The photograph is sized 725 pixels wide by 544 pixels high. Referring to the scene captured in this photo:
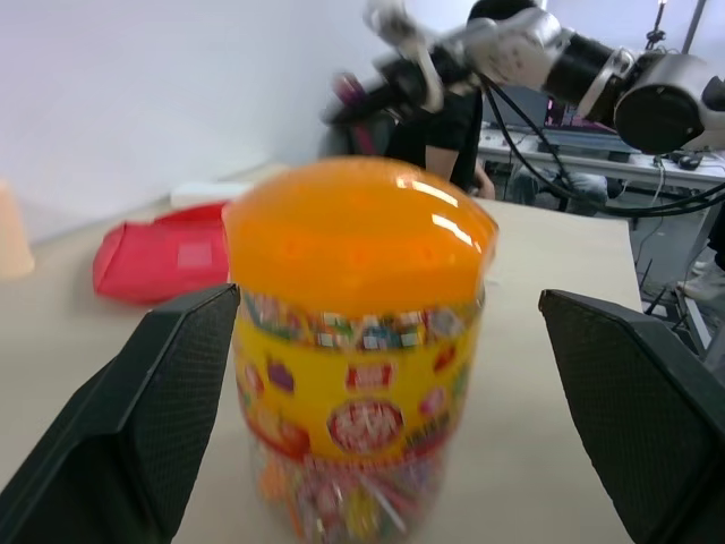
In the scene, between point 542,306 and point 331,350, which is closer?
point 542,306

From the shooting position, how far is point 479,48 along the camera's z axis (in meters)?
0.387

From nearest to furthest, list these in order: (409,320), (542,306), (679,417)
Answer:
(679,417), (542,306), (409,320)

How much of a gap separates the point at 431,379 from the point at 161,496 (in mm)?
137

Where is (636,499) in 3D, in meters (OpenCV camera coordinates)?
(0.042, 0.035, 0.068)

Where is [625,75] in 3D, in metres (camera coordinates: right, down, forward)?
(0.210, -0.158, 0.352)

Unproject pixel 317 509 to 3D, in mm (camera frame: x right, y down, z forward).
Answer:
(-24, 125, 234)

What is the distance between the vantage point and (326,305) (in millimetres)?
165

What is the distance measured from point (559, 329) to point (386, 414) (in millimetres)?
111

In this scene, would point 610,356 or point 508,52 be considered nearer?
point 610,356

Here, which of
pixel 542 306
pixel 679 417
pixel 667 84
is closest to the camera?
pixel 679 417

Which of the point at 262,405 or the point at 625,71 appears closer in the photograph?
the point at 262,405

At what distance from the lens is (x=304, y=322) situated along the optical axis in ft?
0.559

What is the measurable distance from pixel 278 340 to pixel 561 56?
0.334 m

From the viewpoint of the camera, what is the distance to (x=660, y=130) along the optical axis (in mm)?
345

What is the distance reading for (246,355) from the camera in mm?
196

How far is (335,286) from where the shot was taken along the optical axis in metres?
0.163

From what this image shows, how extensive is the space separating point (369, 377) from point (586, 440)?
10.5cm

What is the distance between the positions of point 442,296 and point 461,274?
0.011 meters

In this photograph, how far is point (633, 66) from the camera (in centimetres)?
35.1

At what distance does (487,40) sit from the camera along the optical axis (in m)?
0.379

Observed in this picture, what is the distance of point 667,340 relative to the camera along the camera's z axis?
0.070m

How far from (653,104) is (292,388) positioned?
342mm
